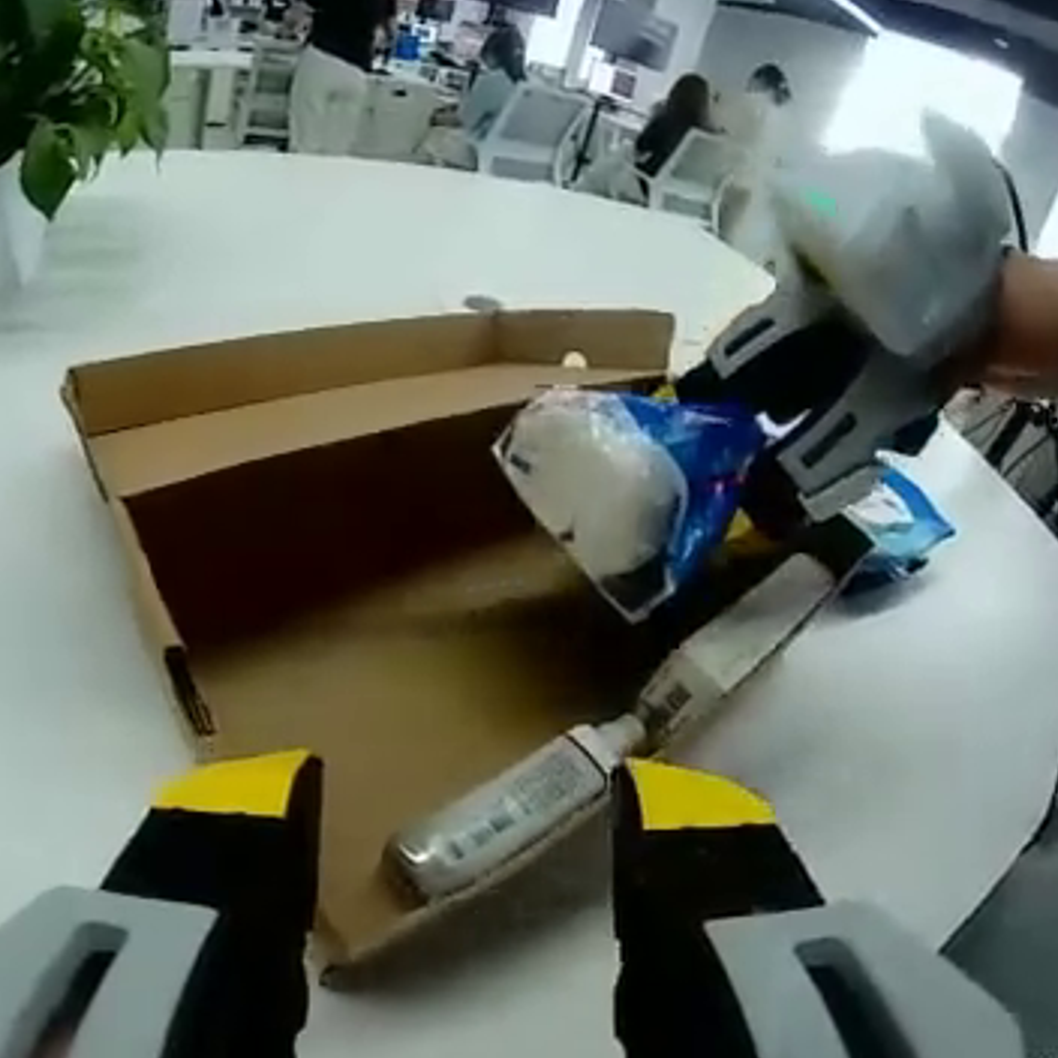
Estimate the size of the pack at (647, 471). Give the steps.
Real size ~ 7.7 cm
Opposite edges: (576, 391), (716, 549)
Size in the image = sqrt((716 - 576)**2 + (549 - 391)**2) = 211 px
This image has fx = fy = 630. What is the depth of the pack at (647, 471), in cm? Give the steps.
Depth = focal length * real size / size in the image = 630 * 7.7 / 211 = 23.0 cm
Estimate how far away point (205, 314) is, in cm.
46.2
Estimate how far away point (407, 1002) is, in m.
0.15
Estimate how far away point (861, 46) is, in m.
3.38
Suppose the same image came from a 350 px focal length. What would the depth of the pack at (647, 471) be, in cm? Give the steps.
Depth = focal length * real size / size in the image = 350 * 7.7 / 211 = 12.8 cm
